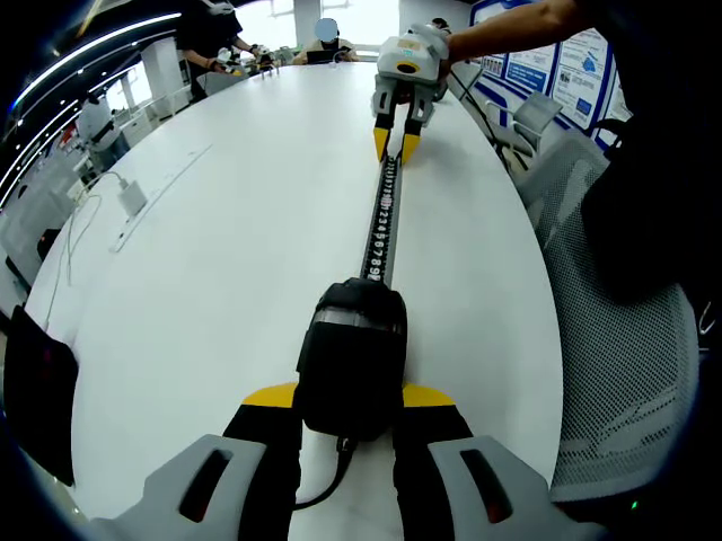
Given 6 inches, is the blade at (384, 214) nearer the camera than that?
no
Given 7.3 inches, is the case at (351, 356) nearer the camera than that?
yes
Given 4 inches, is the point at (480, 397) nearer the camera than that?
no
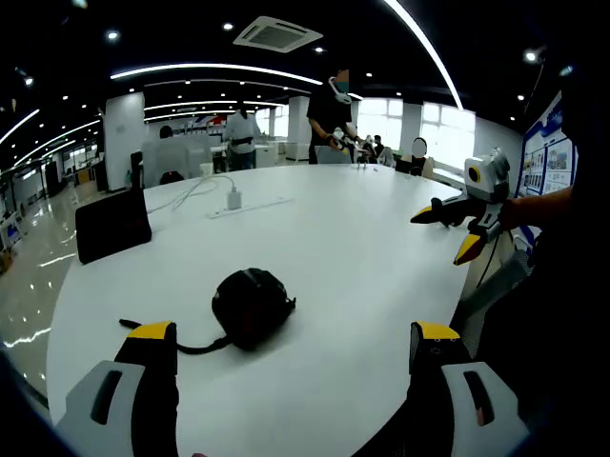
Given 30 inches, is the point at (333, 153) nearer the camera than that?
no
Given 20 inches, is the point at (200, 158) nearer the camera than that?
no
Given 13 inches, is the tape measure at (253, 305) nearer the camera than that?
yes
